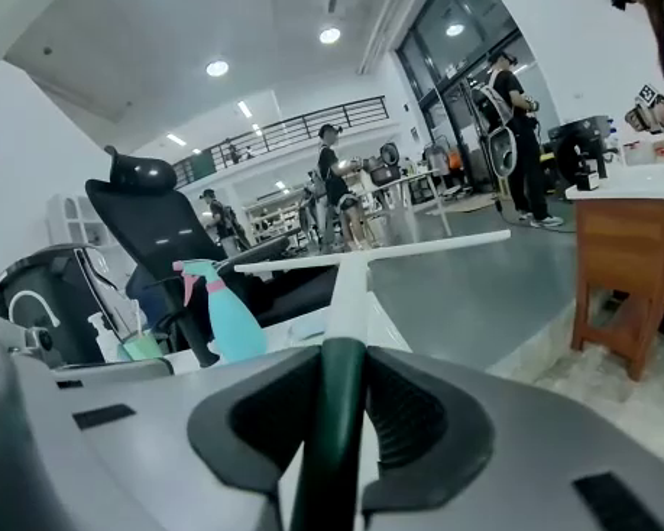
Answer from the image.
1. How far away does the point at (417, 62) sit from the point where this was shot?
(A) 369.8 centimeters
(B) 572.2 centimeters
(A)
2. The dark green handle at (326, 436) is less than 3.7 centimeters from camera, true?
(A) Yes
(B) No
(B)
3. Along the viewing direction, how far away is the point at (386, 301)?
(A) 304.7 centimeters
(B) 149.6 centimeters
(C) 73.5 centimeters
(B)
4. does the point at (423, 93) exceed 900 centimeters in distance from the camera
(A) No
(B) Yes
(A)
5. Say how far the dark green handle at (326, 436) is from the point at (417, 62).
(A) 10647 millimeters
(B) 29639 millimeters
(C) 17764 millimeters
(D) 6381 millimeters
(D)
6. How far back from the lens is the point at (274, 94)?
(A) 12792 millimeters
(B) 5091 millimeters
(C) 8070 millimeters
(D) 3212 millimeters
(B)
